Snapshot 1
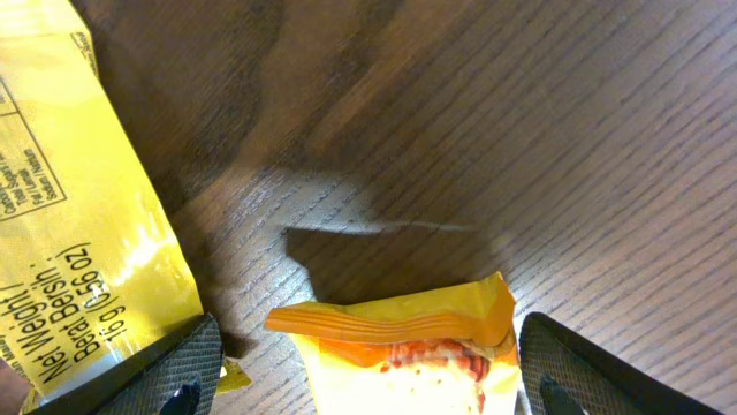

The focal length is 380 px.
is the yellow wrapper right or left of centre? left
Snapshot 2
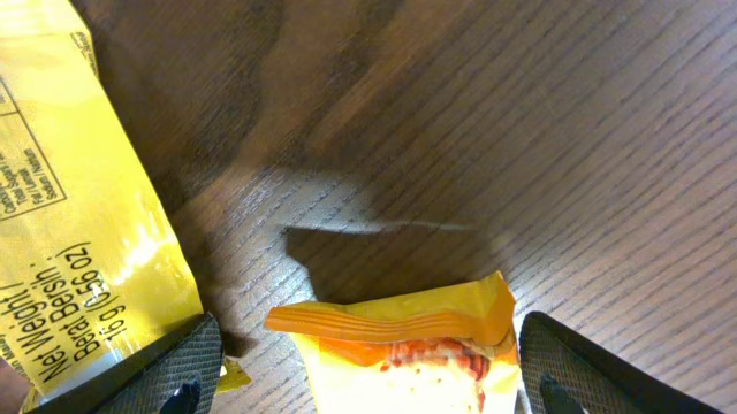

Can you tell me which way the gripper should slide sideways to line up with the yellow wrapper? left
